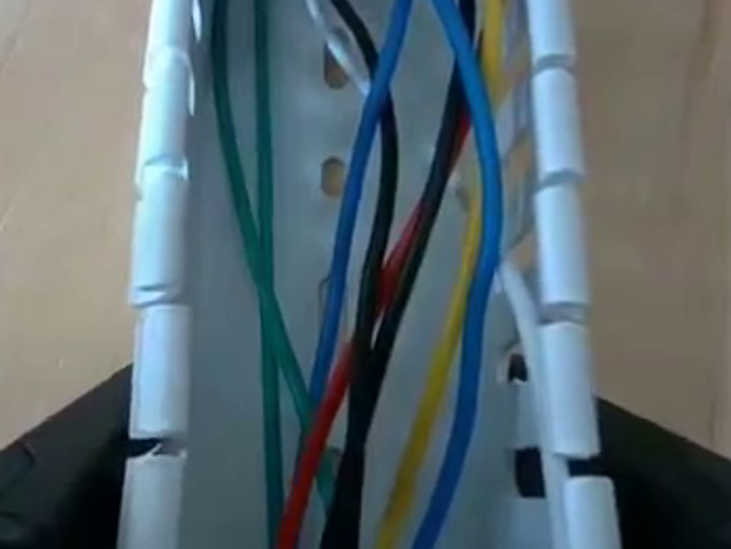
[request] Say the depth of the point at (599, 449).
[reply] The camera is 8.0 cm from the point at (599, 449).
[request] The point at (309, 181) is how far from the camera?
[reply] Roughly 13.5 cm.
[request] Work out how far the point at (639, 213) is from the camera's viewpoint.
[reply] Close to 15.1 cm.
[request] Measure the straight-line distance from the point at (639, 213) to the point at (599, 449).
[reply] I'd say 8.4 cm.
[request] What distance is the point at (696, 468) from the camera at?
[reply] That's 7.4 cm.
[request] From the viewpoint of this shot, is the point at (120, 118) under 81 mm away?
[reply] No
